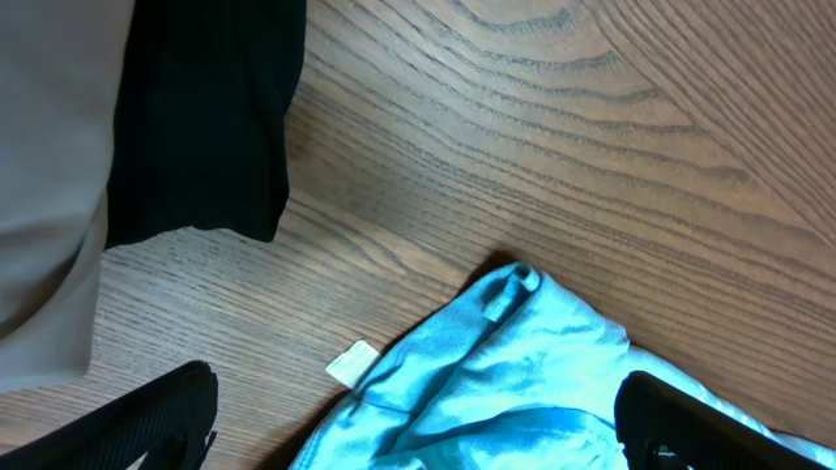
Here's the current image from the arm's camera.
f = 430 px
the blue cloth at (523, 385) up/down from approach axis (gripper frame): down 9.0 cm
measured fingertip distance to the white tag at (350, 364): 13.9 cm
the blue cloth at (523, 385) left or right of hand: right
fingertip plane to the blue cloth at (523, 385): 8.9 cm
